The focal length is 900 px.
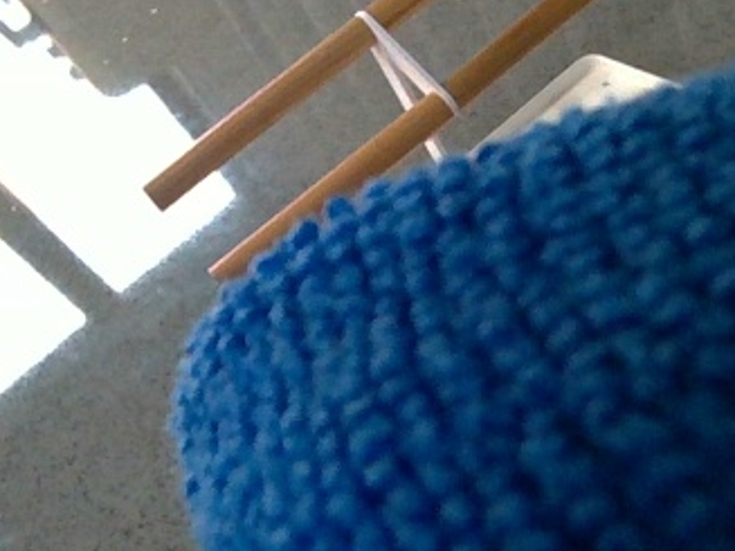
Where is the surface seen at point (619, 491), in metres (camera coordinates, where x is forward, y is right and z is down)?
(0.054, 0.015, 0.013)

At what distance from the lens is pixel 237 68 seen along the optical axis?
0.749 metres

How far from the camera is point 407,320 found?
66 mm

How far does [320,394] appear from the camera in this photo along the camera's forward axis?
6.6cm

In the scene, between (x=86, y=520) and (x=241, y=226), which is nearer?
(x=86, y=520)

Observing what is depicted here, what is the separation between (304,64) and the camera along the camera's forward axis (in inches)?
15.02

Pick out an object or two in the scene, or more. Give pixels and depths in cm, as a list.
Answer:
- towel [709,408]: 5.4 cm

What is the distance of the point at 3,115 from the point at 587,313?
96.5 cm

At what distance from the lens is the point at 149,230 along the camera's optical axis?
632 millimetres

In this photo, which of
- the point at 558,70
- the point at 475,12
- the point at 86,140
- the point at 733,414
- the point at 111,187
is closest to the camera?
the point at 733,414

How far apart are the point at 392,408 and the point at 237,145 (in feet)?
1.072

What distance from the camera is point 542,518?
54 mm

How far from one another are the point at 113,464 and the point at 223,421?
0.438m

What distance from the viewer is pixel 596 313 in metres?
0.060

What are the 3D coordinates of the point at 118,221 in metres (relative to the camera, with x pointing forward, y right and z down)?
(0.663, -0.181, -0.040)

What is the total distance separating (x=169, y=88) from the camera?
789mm

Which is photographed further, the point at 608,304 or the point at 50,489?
the point at 50,489
